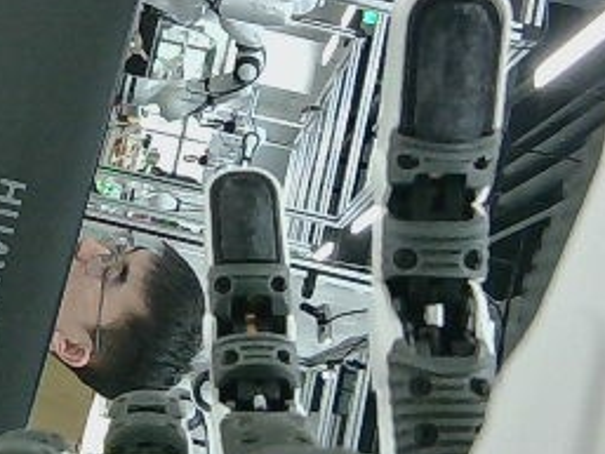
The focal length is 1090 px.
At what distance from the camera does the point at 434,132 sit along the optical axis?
7.34 inches

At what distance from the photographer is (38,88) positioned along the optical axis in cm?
73.6

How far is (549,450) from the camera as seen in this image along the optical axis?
0.09 m

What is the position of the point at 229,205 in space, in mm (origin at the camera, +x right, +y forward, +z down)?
(-16, 240, -5)

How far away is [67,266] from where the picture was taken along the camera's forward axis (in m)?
0.72

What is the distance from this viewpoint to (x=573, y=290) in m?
0.09

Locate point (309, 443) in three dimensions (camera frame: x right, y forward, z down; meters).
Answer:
(0.001, 0.198, 0.039)

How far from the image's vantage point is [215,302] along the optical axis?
0.754 ft

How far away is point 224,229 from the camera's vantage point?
0.24 meters

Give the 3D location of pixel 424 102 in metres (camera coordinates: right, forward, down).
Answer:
(0.020, 0.186, -0.021)

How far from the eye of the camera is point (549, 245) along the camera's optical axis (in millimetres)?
95

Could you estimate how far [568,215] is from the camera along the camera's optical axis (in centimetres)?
9.2
